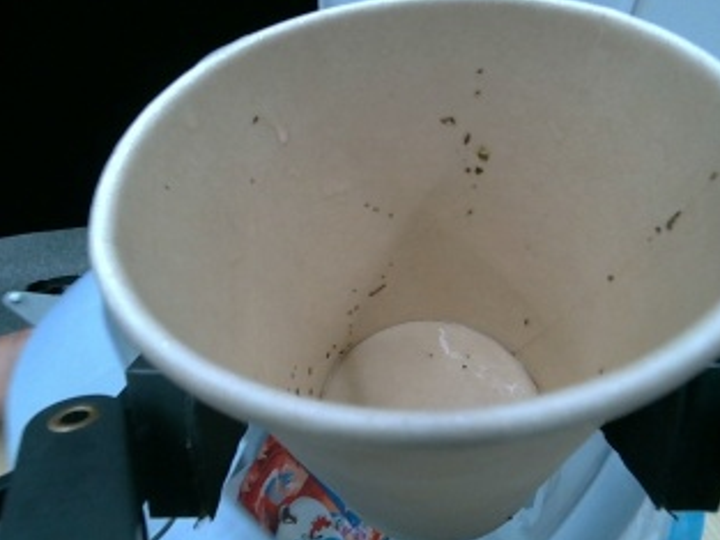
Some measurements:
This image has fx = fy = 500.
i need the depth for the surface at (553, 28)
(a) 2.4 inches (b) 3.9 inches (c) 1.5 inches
(a) 2.4 inches

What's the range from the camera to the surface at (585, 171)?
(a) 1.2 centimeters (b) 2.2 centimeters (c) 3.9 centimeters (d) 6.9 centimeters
(d) 6.9 centimeters

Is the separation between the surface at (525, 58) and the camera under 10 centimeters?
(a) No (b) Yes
(b) Yes

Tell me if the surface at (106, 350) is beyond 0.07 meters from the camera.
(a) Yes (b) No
(a) Yes

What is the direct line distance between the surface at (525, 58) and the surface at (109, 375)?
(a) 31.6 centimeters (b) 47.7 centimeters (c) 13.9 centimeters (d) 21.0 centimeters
(c) 13.9 centimeters

